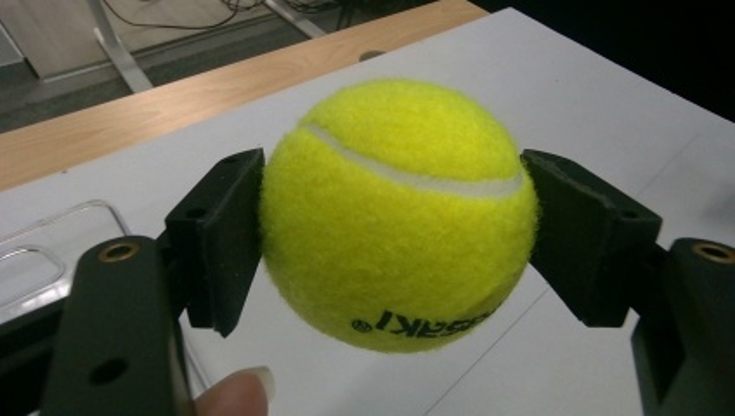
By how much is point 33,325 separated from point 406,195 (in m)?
0.072

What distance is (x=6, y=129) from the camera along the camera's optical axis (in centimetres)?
119.8

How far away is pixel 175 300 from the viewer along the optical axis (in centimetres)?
7.6

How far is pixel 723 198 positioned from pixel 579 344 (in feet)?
0.807

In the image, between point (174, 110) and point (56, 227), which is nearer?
point (56, 227)

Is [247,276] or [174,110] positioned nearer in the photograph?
[247,276]

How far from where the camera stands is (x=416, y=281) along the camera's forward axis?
79 millimetres

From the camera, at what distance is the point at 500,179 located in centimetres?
8.5

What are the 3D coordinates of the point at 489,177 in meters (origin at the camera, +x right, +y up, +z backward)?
(0.027, 0.007, -0.083)

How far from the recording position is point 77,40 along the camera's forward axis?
61.01 inches

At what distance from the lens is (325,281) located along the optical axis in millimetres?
84

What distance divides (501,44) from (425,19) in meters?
0.135

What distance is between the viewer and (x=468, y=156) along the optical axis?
0.269 ft

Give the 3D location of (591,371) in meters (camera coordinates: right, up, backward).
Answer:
(0.144, -0.105, -0.239)

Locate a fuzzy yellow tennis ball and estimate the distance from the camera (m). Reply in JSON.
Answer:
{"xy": [399, 212], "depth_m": 0.077}

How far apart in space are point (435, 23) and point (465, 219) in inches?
22.33

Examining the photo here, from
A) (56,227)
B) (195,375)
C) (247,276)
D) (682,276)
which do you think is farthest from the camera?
(56,227)

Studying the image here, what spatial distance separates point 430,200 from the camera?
0.077 metres
